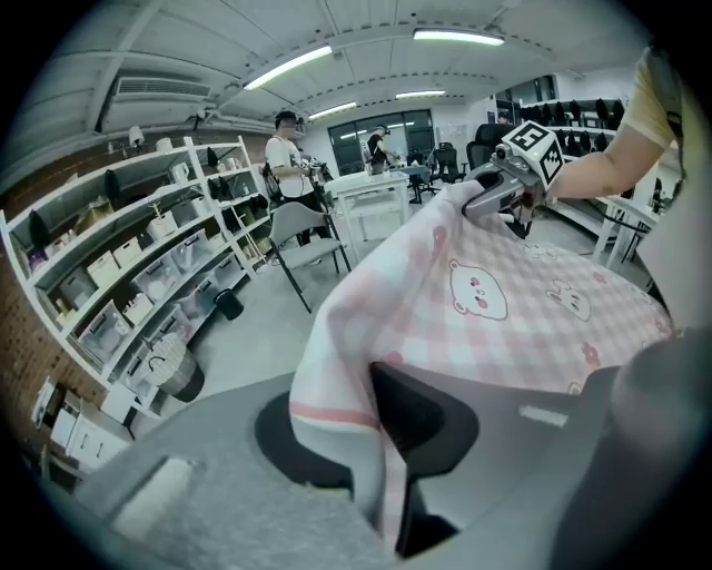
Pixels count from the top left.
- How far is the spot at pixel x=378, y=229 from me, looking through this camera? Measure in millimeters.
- 2445 mm
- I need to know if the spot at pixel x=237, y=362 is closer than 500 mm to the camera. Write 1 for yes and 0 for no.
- 0
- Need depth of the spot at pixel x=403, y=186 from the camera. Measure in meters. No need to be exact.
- 1.18 m
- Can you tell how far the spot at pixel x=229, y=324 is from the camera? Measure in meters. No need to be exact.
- 1.44 m
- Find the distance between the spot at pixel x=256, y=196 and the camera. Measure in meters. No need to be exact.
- 2.19 m
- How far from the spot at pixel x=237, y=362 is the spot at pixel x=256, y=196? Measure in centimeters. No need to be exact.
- 234 cm
